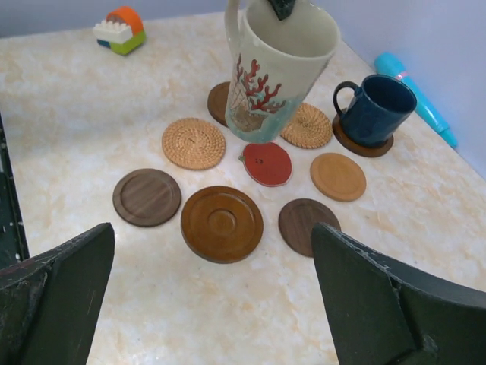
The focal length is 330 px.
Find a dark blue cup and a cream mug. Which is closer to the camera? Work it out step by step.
Dark blue cup: at (377, 114), depth ≈ 50.1 cm
Cream mug: at (272, 75), depth ≈ 29.7 cm
Compare the depths: 29.7 < 50.1
Closer: cream mug
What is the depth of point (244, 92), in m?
0.34
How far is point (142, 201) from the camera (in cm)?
43.5
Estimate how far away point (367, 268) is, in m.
0.10
